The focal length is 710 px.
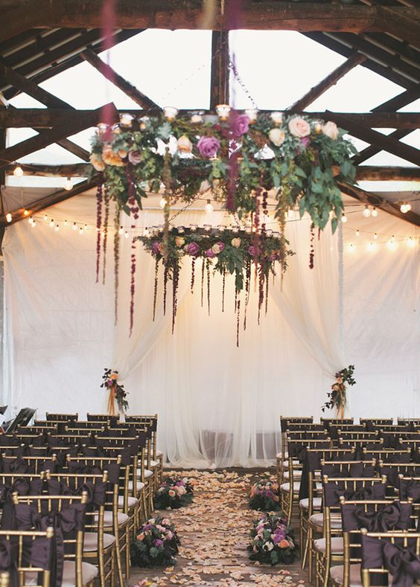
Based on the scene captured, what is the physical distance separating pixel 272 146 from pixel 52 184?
26.7 ft

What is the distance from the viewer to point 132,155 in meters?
4.56

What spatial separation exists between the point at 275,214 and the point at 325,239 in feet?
23.6

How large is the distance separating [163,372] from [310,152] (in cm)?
774

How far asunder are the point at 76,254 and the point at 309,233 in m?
3.98

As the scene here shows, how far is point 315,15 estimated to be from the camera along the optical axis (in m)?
6.89

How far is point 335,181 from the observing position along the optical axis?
468 cm

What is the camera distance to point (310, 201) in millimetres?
4527

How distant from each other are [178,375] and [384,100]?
540 centimetres

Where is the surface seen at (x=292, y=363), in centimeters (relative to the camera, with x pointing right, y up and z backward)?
(137, -117, -1177)

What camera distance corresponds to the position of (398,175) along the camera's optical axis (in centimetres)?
1134

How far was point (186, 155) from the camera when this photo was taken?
4.81 metres

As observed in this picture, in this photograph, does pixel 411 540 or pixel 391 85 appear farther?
pixel 391 85

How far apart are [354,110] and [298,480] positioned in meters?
5.62

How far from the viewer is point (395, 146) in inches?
372

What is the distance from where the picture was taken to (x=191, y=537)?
6965mm

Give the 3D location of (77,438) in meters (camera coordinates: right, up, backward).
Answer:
(-1.43, -1.58, -7.66)

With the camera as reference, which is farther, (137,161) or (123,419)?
(123,419)

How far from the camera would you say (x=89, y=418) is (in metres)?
9.84

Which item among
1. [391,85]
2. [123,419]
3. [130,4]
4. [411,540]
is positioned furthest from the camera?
[123,419]

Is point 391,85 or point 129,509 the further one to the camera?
point 391,85

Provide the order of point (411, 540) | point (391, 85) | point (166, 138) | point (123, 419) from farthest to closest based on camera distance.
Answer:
1. point (123, 419)
2. point (391, 85)
3. point (166, 138)
4. point (411, 540)

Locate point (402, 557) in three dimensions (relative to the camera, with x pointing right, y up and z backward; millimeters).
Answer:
(868, -1192, -3186)
